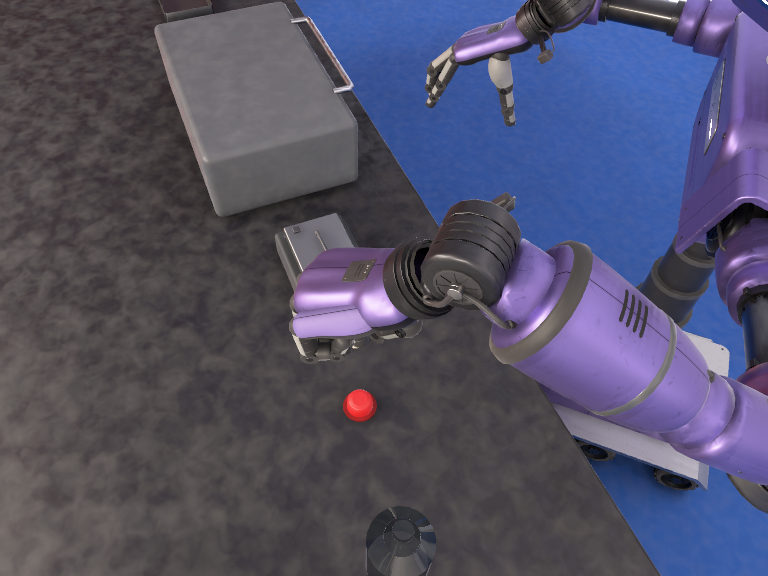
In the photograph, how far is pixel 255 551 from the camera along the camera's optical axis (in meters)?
1.07

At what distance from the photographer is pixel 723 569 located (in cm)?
192.9

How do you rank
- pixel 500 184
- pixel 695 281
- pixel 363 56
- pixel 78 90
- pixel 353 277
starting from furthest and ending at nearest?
pixel 363 56
pixel 500 184
pixel 78 90
pixel 695 281
pixel 353 277

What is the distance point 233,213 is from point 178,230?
0.457ft

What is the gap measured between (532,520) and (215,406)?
0.65 m

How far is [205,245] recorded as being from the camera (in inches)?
58.26

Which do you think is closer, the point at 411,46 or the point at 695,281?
the point at 695,281

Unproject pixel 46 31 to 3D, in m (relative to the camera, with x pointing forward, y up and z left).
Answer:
(2.003, 0.840, 1.105)

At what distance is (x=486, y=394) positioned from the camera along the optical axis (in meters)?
1.26

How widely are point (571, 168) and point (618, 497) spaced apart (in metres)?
1.62

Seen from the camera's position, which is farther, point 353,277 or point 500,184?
point 500,184

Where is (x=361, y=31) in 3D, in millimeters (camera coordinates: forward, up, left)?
(3692, 1548, 136)

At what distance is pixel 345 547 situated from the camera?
107.7cm

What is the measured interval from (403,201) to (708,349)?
4.072 feet

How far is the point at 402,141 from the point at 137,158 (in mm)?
1683

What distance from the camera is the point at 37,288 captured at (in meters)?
1.39

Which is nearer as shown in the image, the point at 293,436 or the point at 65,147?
the point at 293,436

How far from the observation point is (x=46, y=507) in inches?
43.48

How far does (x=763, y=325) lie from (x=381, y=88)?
280.4 cm

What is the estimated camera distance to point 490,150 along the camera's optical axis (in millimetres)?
3081

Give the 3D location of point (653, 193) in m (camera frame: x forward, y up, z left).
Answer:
(2.929, 0.452, -1.290)

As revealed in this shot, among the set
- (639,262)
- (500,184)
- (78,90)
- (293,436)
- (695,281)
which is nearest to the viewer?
(293,436)

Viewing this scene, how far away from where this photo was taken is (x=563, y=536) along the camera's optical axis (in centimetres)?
109.9
